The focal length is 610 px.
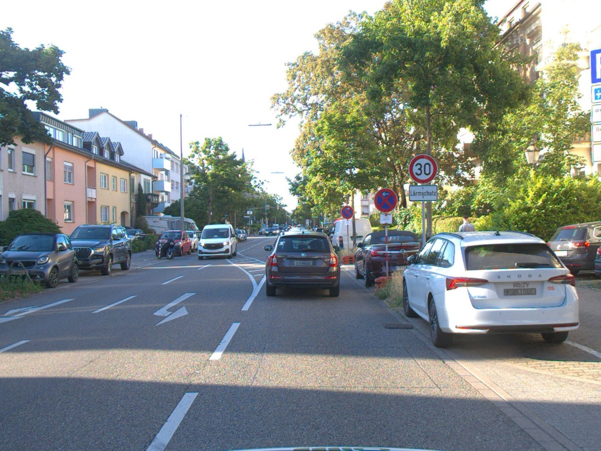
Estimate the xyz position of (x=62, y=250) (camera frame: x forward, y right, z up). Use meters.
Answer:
(18.52, -7.21, -0.73)

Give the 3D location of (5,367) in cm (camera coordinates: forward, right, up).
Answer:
(716, -345, -157)

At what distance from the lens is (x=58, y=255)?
718 inches

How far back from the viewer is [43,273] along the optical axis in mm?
17545

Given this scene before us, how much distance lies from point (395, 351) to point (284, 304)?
16.9ft

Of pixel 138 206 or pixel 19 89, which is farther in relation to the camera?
pixel 138 206

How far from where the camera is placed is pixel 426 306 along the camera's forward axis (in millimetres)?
8803

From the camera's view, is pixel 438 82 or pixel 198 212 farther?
pixel 198 212

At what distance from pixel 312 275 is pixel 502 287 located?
620 cm

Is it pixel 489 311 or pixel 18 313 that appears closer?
pixel 489 311

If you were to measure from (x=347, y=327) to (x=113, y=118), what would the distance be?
7503cm

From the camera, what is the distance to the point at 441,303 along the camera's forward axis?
7.62 metres

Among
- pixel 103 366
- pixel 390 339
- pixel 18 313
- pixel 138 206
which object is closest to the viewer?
pixel 103 366

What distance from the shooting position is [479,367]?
6.97 metres

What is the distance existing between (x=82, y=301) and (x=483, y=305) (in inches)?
398

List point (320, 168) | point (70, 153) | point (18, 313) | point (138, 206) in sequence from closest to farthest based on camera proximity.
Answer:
point (18, 313) → point (320, 168) → point (70, 153) → point (138, 206)

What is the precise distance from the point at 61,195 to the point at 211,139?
42.7 feet

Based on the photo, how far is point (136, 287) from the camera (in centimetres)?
1761

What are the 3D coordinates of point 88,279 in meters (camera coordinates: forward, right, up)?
(21.15, -7.35, -1.79)

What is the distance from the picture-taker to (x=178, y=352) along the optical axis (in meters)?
7.64

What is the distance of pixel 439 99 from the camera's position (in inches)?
463

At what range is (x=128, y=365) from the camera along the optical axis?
6962 millimetres

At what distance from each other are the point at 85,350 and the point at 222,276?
12.0 metres
